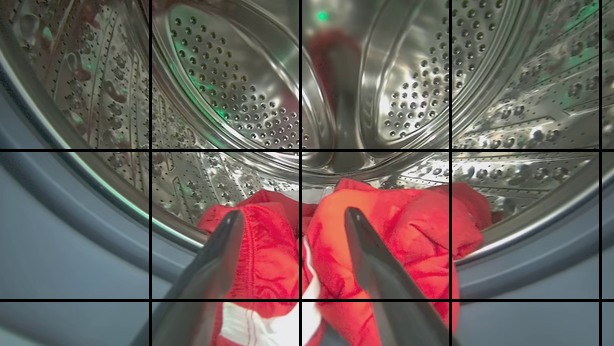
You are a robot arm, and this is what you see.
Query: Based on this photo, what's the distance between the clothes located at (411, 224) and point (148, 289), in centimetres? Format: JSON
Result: {"answer_cm": 13.0}
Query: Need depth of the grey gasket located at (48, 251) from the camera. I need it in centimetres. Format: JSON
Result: {"answer_cm": 10.3}
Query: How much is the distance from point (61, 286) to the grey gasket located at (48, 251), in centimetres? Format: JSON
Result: {"answer_cm": 1.8}
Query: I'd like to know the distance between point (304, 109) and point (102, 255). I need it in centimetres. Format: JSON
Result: {"answer_cm": 32.0}
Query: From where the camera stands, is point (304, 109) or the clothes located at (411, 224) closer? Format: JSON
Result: {"answer": "clothes located at (411, 224)"}
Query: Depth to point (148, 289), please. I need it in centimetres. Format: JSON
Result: {"answer_cm": 11.8}
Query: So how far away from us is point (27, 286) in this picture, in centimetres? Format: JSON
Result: {"answer_cm": 8.9}
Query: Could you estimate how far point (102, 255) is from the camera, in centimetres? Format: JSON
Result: {"answer_cm": 11.8}
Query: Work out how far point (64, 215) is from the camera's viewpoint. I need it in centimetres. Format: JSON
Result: {"answer_cm": 11.8}
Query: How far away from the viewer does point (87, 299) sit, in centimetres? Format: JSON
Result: {"answer_cm": 10.0}
